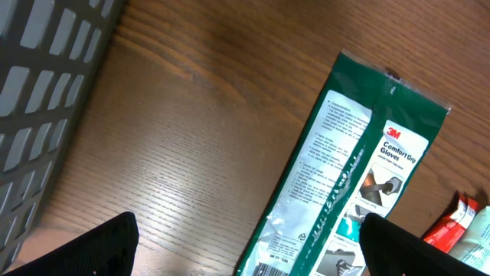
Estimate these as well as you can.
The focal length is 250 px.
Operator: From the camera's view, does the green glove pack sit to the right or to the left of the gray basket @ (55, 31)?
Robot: right
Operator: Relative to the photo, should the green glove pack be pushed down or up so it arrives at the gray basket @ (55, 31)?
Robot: up
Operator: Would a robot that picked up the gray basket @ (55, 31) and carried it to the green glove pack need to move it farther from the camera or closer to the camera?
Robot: farther
